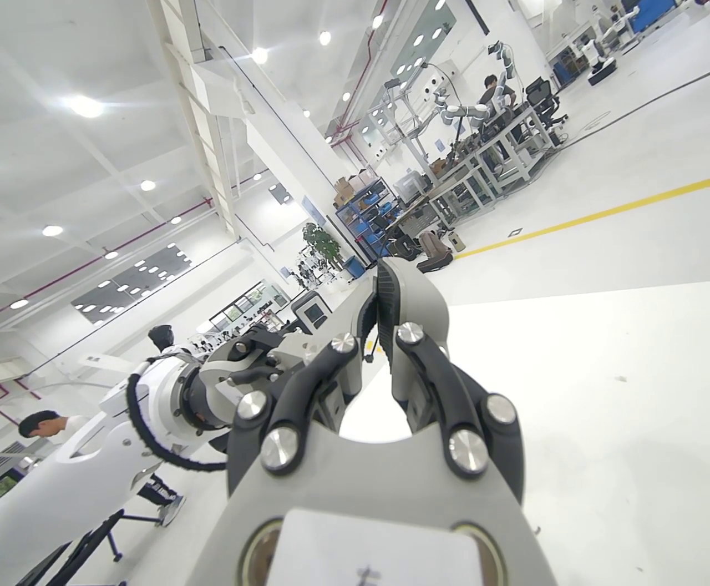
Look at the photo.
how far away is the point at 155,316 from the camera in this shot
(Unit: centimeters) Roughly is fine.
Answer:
589 centimeters
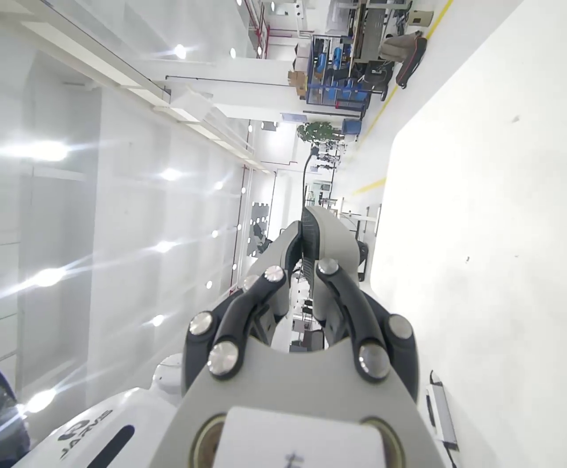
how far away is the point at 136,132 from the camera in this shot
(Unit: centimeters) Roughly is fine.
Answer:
457 centimeters
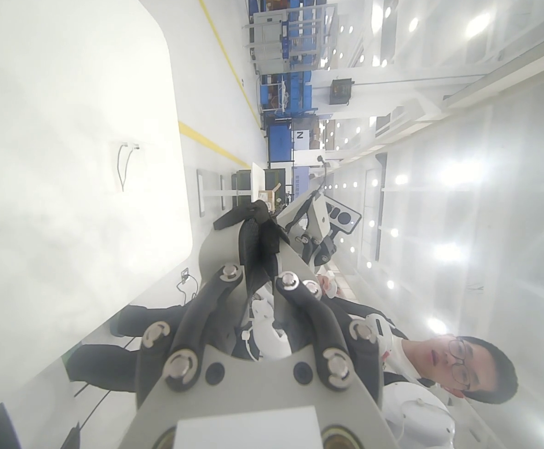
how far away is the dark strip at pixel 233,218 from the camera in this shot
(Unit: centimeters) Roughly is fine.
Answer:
12 centimeters
